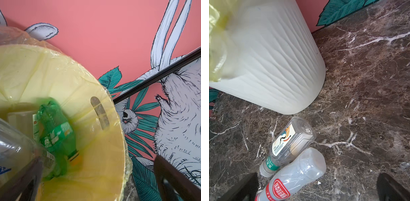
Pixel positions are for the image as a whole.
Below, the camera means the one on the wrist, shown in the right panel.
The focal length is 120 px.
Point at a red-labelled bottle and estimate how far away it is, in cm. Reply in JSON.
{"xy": [293, 178], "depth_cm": 23.1}
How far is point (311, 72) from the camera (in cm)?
28.0
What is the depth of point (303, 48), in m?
0.24
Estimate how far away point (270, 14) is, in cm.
16.5
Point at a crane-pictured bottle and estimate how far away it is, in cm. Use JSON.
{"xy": [291, 141], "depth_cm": 25.0}
